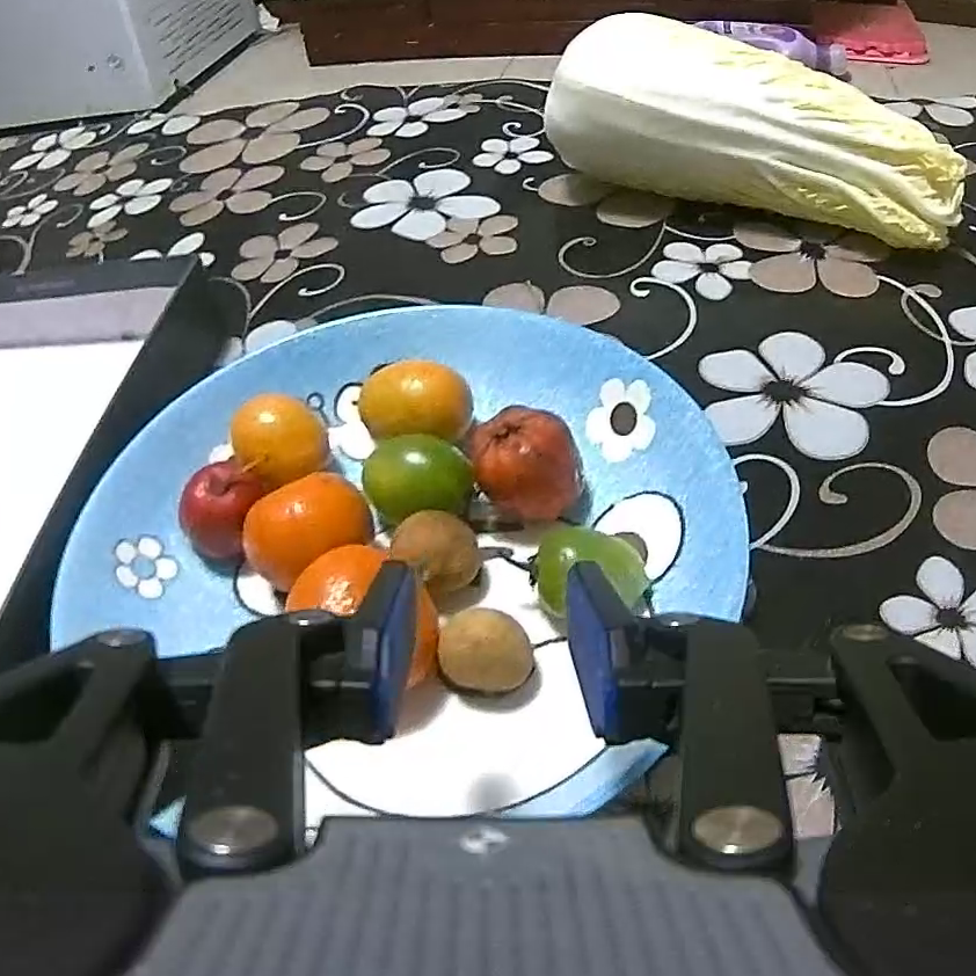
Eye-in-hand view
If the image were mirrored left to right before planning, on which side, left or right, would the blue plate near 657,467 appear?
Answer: left
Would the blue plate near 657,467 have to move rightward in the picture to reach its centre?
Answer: no
